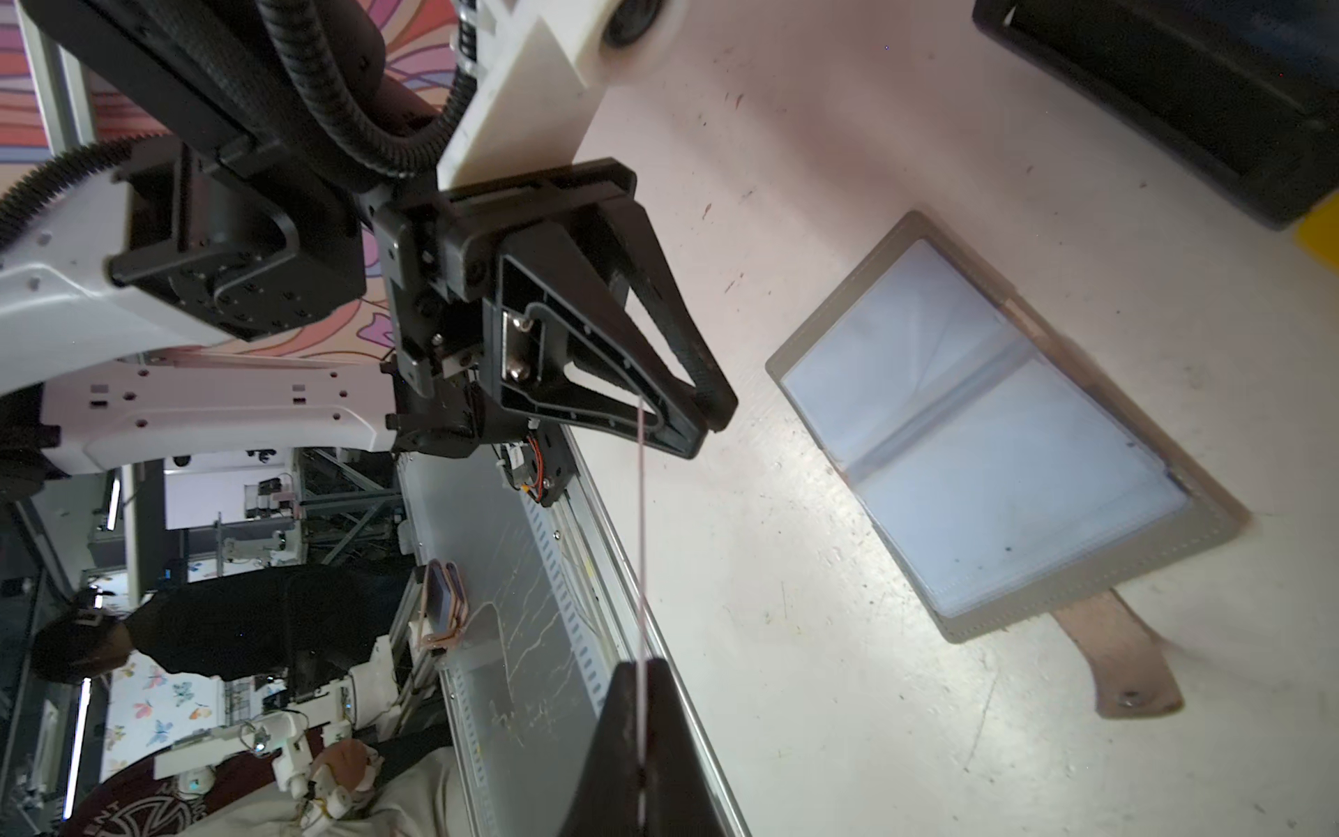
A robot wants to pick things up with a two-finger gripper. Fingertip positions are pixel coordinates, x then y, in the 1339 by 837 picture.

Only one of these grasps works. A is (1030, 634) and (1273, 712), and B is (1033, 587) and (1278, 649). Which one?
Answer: A

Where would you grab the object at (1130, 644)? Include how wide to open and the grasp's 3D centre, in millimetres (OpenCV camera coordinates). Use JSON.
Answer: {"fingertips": [[1102, 626], [1164, 723]], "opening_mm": 30, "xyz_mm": [171, 83, 163]}

